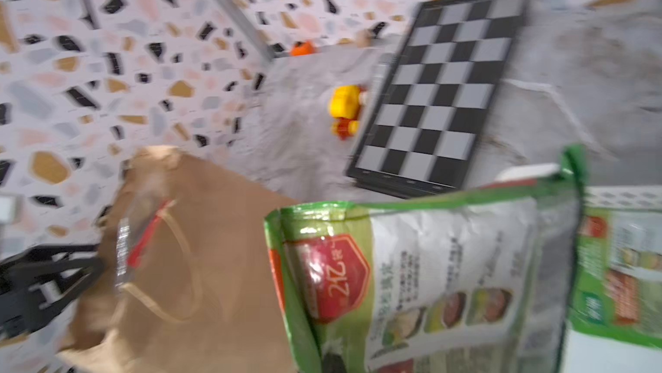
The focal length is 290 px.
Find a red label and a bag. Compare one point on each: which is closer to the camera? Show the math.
Red label: pixel (336, 267), depth ~ 8.6 cm
Bag: pixel (188, 323), depth ~ 30.4 cm
Depths: 8.6 < 30.4
Answer: red label
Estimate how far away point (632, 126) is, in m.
0.347
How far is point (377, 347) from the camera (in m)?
0.095
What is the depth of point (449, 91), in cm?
45.5
